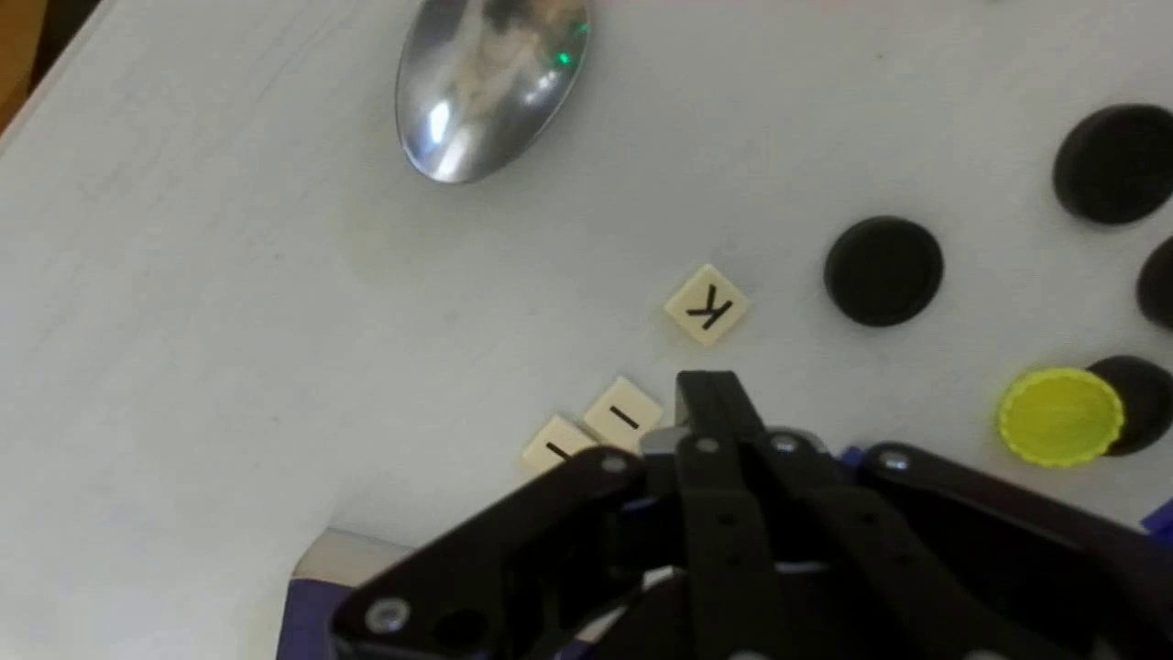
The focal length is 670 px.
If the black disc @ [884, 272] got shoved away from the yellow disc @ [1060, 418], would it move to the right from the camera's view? no
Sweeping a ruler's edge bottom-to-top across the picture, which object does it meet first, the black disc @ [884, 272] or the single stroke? the single stroke
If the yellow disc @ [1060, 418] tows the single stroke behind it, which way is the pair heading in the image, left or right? right
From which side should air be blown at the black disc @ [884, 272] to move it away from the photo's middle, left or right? left
